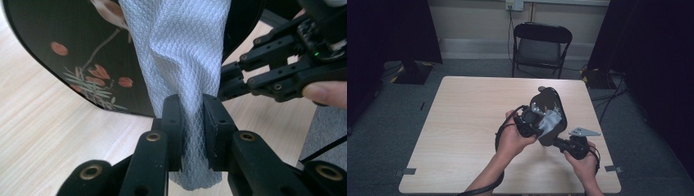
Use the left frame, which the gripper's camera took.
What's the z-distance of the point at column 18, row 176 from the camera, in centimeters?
I'd estimate 22.5 centimeters.
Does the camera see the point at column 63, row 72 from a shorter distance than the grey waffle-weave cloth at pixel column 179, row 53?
Nope
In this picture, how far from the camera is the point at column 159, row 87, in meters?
Around 0.100 meters.
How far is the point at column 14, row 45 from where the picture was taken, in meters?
The point at column 14, row 45 sits about 0.298 meters away.
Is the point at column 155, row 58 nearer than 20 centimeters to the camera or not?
Yep
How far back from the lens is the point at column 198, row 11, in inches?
Roughly 3.7 inches.
